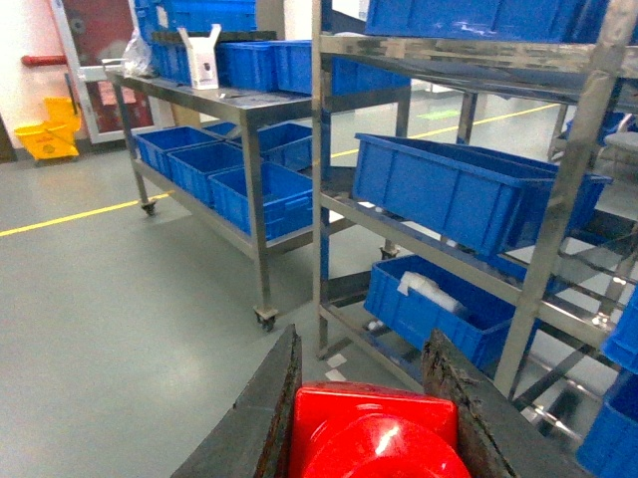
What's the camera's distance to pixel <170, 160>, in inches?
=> It's 78.8 inches away.
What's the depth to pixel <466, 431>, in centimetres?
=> The depth is 7.2 centimetres.
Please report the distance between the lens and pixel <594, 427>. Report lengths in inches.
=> I'd estimate 33.8 inches.
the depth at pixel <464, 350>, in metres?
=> 1.066 metres or so.
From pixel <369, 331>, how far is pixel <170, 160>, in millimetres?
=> 1366 millimetres or so.
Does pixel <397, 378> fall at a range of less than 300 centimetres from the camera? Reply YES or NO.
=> YES.
